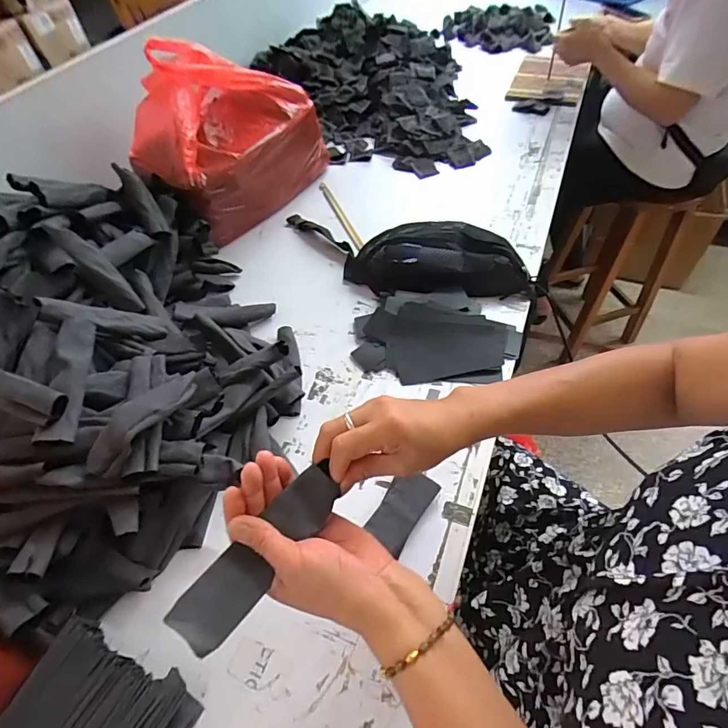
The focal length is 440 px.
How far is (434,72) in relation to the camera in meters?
1.13

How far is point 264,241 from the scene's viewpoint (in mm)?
867

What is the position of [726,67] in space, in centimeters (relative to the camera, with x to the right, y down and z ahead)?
(68.1, -55.8, 82.3)

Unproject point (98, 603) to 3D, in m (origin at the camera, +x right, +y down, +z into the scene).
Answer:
(-0.279, 0.252, 0.467)

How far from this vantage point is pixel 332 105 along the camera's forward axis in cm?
113.1

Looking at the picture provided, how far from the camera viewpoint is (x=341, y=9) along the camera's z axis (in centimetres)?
119.0

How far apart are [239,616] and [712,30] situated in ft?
3.79

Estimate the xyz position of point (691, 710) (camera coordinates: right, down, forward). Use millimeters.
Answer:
(143, 152, 188)

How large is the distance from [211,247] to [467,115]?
739 mm

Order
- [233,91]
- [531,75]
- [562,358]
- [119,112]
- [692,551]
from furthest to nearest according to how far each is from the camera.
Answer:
[562,358], [531,75], [119,112], [233,91], [692,551]

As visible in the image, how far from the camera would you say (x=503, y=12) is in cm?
145.5

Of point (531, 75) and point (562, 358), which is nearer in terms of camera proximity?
point (531, 75)

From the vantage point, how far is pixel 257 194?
923 mm

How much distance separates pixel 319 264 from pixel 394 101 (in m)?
0.54

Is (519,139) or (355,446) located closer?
(355,446)

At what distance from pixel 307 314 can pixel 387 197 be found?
0.46 meters

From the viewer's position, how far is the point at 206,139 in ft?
2.61

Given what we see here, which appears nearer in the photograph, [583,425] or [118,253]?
[583,425]

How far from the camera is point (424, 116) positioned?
105.3 centimetres

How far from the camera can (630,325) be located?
5.219 ft

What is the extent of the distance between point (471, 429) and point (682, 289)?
174.8 cm

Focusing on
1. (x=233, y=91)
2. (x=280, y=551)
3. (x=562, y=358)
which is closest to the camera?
(x=280, y=551)

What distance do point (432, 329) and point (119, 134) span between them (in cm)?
89.6
